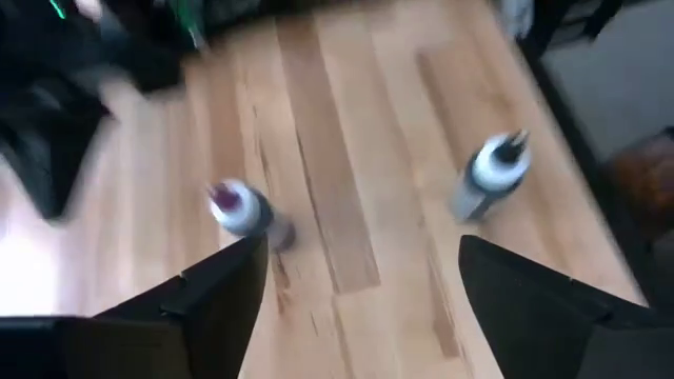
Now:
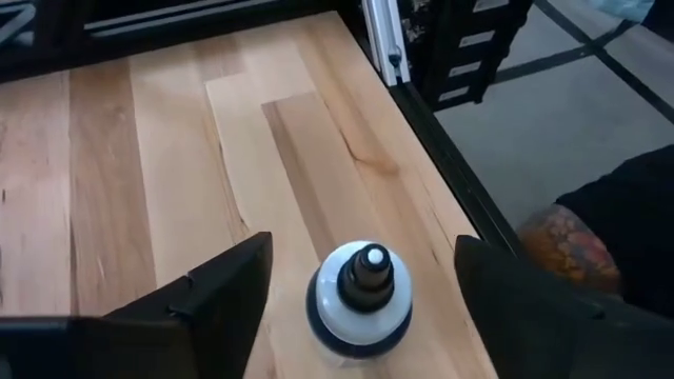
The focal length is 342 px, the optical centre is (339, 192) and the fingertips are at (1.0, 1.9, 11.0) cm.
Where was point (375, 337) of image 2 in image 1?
[501, 186]
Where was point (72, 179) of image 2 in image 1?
[290, 99]
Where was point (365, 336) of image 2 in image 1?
[498, 185]
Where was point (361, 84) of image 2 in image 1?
[485, 35]
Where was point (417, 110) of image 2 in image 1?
[527, 57]
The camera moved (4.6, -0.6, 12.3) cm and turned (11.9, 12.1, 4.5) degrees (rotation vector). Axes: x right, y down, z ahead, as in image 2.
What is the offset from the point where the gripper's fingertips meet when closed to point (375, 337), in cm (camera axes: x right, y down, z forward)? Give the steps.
Same point in image 1: (501, 186)
Lens distortion: small
With the camera's turn undone = (501, 186) rotated by (-11.9, -12.1, -4.5) degrees = (423, 246)
Parallax in y = 246 - 337 = -91 px
Pixels from centre = 246 - 192 = 54 px
Depth = (focal length · move down - pixels from centre · move ahead) / parallax = (342 · (-0.6) - 54 · 12.3) / (-91) = (-205.2 - 664.2) / (-91) = -869.4 / (-91) = 9.6 cm
Right of the camera = (x - centre x) · depth / focal length = (375 - 339) · 9.6 / 342 = 1.0 cm
Down from the camera = (y - centre y) · depth / focal length = (337 - 192) · 9.6 / 342 = 4.1 cm
Offset = (right, down, depth) - fingertips = (1.0, 4.1, 9.6) - (1.0, 1.9, 11.0) = (0.0, 2.2, -1.4) cm
Between the fingers? maybe
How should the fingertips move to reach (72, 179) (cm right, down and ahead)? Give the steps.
Same point in image 1: (290, 99)
Lens distortion: small
With the camera's turn undone = (290, 99) rotated by (-11.9, -12.1, -4.5) degrees = (211, 176)
Parallax in x = 211 - 72 = 139 px
Pixels from centre = 211 - 339 = -128 px
Depth = (focal length · move right - pixels from centre · move ahead) / parallax = (342 · 4.6 - (-128) · 12.3) / 139 = (1573.2 - (-1574.4)) / 139 = 3147.6 / 139 = 22.6 cm
Right of the camera ≈ -17.9 cm
Down from the camera ≈ -0.9 cm
Offset = (right, down, depth) - fingertips = (-17.9, -0.9, 22.6) - (1.0, 1.9, 11.0) = (-18.9, -2.8, 11.6) cm
Between the fingers? no
